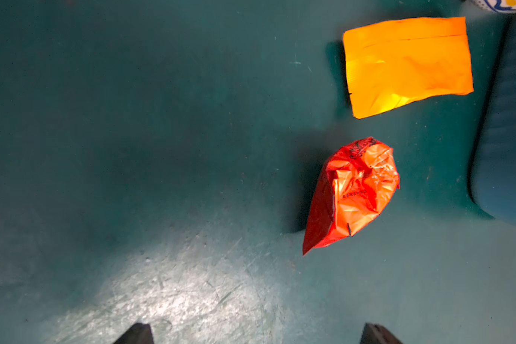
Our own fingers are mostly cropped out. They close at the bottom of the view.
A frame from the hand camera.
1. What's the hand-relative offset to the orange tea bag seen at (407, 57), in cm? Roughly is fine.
Right: 11 cm; up: 9 cm; forward: 14 cm.
